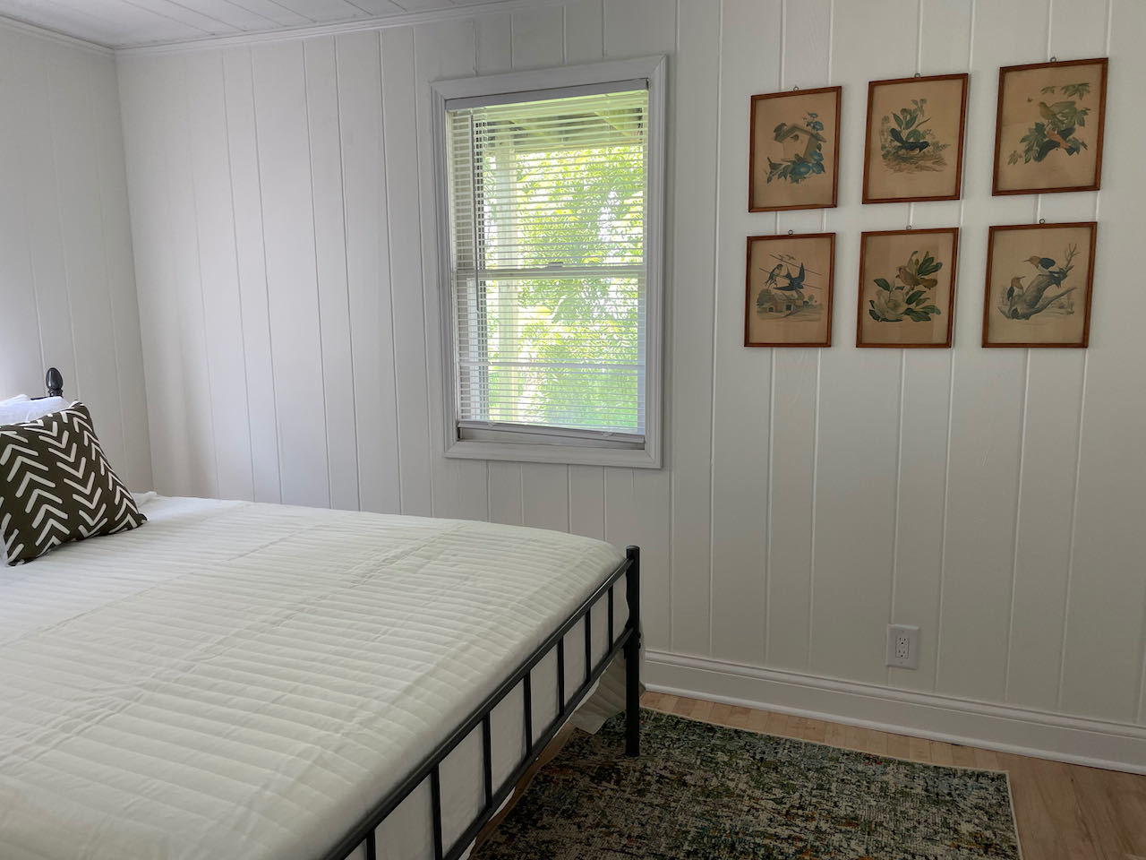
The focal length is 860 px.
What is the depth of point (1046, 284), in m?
2.196
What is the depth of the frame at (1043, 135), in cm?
214.7
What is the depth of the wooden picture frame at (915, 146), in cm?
226.0
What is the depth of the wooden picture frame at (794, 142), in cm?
237.1
